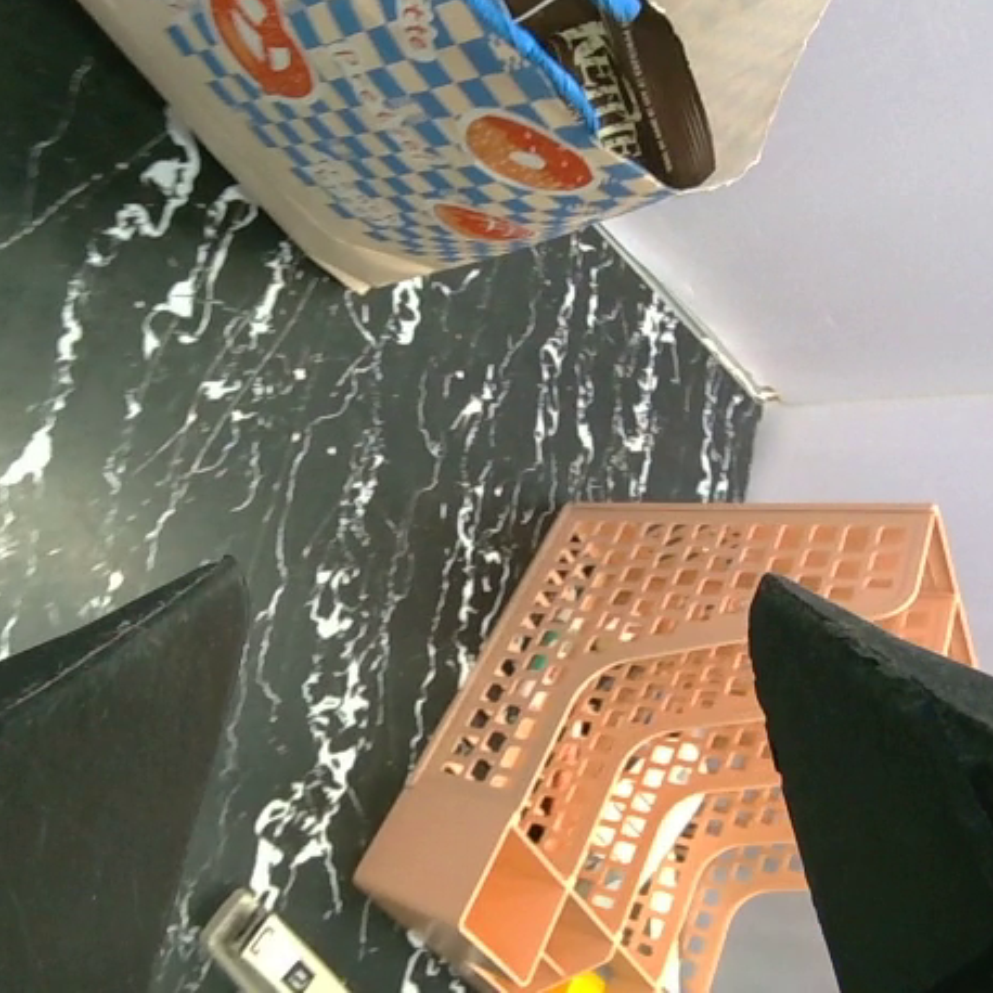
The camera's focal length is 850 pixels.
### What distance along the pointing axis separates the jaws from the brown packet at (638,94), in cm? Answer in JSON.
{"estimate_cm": 21.4}

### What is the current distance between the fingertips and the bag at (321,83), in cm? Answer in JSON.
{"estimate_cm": 22.7}

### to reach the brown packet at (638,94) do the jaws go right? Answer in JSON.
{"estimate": true}

